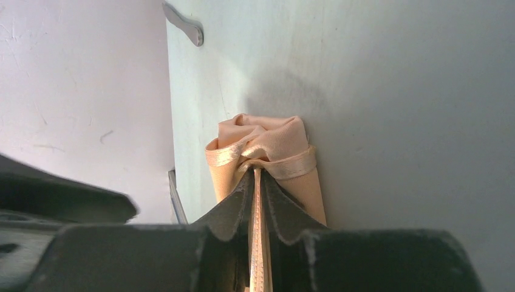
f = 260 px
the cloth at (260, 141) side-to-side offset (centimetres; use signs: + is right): +0.2
